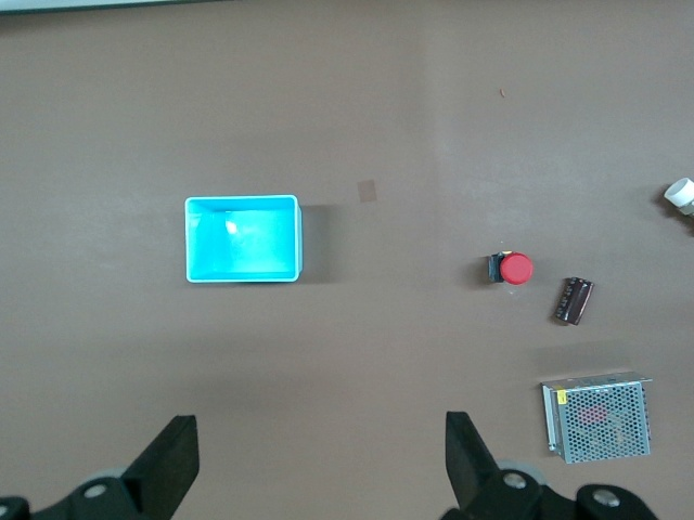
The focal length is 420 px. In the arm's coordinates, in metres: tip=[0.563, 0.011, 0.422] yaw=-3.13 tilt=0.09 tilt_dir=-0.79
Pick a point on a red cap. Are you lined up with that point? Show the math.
Red cap: at (516, 265)
Where the gripper would land: (362, 300)
Offset right in the image ≈ 0.191 m
Offset up in the image ≈ 0.047 m
Image right, in the arm's axes = (cos(yaw), sin(yaw)) = (cos(-3.13), sin(-3.13)) = (-1.000, -0.012)
Image up, in the arm's axes = (-sin(yaw), cos(yaw)) = (0.012, -1.000)
Move = offset right · image right + offset up · image up = 0.191 · (-1.000, -0.012) + 0.047 · (0.012, -1.000) = (-0.190, -0.049) m
Goal = tip + move = (0.563, 0.011) + (-0.190, -0.049) = (0.373, -0.038) m
Distance to move = √((-0.190)² + (-0.049)²) = 0.196 m
Lined up (within 0.02 m)? 0.196 ≥ 0.02, so no
